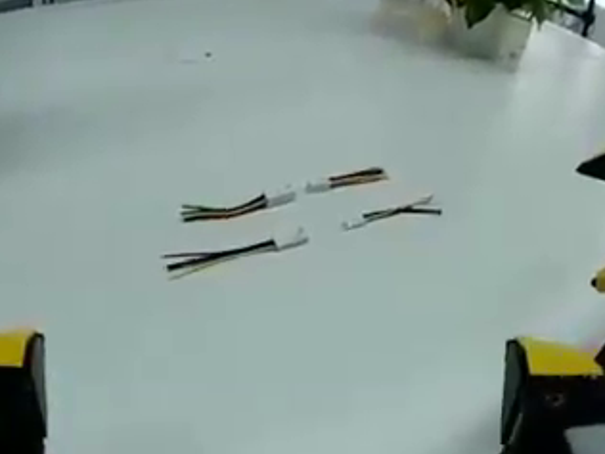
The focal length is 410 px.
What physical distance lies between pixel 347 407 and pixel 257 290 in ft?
0.319

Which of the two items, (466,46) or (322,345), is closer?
(322,345)

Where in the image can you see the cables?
(290, 242)

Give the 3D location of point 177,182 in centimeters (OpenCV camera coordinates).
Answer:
(-10.8, -3.6, 33.3)

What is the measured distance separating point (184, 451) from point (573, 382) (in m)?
0.174

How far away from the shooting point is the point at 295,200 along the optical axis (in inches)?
13.22

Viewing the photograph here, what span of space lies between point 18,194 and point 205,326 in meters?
0.214

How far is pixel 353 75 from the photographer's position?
562mm

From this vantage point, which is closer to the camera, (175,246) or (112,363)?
(112,363)

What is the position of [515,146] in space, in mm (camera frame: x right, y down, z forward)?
(272, -90, 452)

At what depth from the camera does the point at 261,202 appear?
0.327 m

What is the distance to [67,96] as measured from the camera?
1.412ft

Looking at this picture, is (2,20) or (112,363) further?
(2,20)

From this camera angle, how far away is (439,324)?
0.832 ft

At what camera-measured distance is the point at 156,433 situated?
7.08 inches

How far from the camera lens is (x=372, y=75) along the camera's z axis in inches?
22.43

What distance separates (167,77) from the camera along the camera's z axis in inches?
19.51

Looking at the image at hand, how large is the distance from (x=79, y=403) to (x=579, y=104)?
0.852 metres
